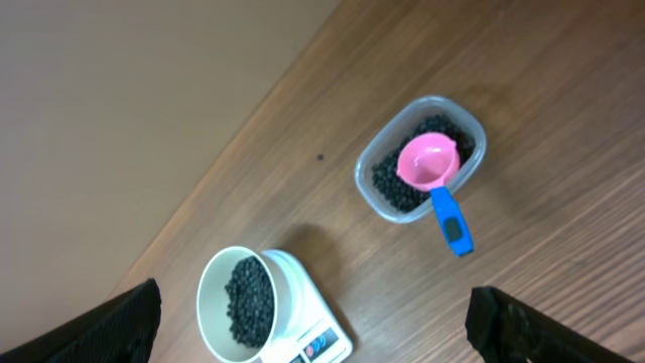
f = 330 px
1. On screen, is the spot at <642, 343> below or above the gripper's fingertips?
Below.
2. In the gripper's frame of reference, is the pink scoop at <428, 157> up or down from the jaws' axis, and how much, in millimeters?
Down 80 millimeters.
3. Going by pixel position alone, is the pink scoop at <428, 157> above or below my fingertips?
Above.
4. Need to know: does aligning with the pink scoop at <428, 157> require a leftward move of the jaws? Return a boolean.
False
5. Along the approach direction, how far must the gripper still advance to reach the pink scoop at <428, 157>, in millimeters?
About 335 millimeters.
